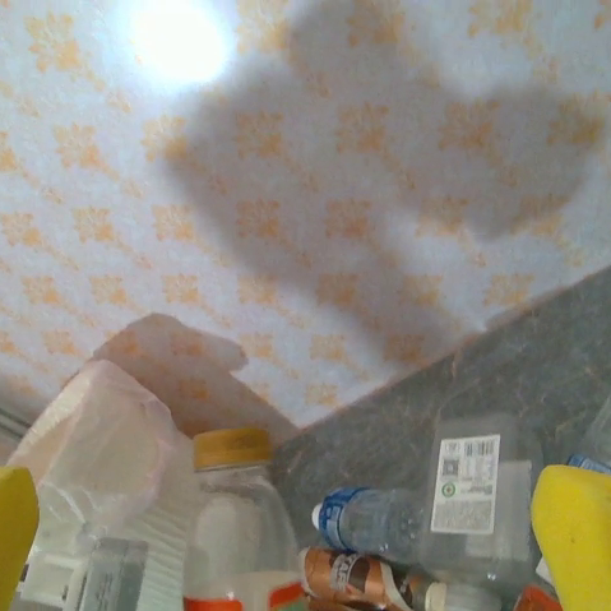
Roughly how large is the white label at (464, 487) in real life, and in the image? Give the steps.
Physical span ≈ 8.3 cm
Edge pixels: (461, 534), (468, 437)
Span in the image = √((468 − 461)² + (534 − 437)²) = 97 px
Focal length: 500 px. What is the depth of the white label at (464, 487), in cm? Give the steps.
Depth = focal length × physical span ÷ span in the image = 500 × 8.3 ÷ 97 = 42.8 cm
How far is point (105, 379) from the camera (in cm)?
58.1
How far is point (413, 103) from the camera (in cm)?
43.7
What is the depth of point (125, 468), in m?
0.537
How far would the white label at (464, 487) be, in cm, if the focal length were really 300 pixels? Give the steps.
Depth = focal length × physical span ÷ span in the image = 300 × 8.3 ÷ 97 = 25.7 cm
